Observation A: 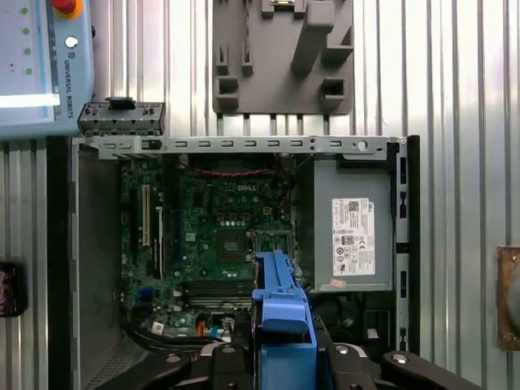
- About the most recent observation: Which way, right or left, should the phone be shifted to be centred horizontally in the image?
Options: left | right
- right
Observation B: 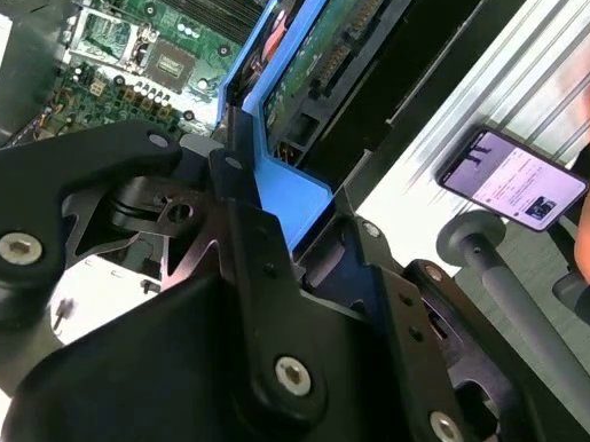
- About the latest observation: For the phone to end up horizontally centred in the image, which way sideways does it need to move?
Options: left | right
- left
